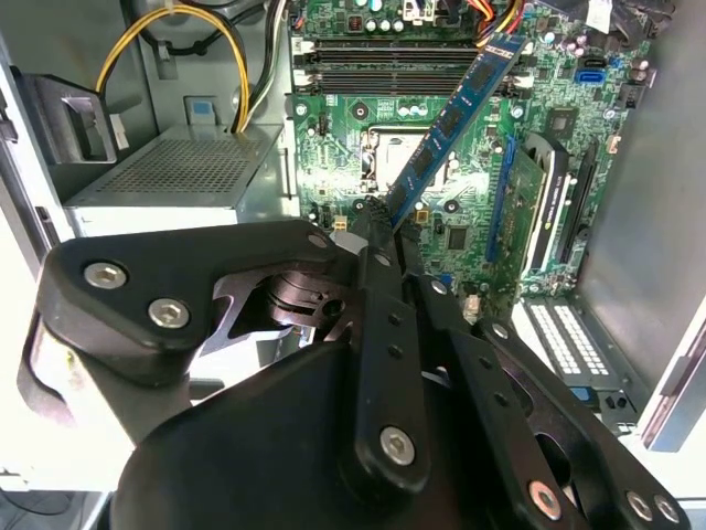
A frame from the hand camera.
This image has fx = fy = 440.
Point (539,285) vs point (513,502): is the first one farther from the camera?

yes

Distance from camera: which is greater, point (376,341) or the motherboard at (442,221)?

the motherboard at (442,221)

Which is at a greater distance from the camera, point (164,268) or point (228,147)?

point (228,147)

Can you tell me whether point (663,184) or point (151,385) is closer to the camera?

point (151,385)

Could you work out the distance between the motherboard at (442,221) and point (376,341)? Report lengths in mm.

around 291 millimeters

